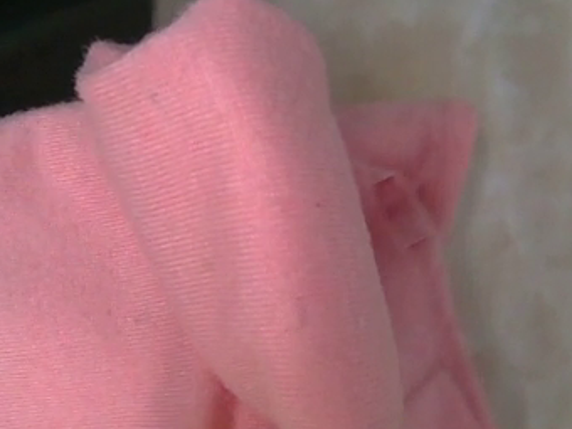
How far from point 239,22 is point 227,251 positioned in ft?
0.084

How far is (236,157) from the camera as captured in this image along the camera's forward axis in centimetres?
7.4

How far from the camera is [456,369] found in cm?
23.0

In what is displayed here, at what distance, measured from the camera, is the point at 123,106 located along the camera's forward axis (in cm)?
8.0

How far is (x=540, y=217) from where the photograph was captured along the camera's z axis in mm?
252

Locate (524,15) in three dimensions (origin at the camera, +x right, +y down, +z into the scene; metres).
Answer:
(0.091, -0.076, 0.247)

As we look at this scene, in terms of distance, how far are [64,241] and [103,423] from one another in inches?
1.24

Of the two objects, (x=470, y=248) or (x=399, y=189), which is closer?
(x=399, y=189)

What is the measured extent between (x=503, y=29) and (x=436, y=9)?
0.031 metres

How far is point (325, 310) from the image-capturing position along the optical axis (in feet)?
0.239

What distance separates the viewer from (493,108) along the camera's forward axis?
0.242 metres

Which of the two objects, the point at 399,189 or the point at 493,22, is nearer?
the point at 399,189

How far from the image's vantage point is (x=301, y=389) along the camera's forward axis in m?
0.073

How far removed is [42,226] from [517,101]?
0.190 metres

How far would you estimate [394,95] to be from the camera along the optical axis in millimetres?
226

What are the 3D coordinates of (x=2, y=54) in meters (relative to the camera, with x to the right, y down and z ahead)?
(-0.050, -0.028, 0.122)

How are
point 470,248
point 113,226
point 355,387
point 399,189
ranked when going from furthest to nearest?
point 470,248 > point 399,189 > point 113,226 > point 355,387

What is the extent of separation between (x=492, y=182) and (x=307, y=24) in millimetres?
91

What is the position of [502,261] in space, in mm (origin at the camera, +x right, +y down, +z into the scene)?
(82, 18, 246)

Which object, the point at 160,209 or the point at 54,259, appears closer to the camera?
the point at 160,209

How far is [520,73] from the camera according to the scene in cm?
24.7

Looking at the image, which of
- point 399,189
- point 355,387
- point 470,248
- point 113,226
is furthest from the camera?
point 470,248
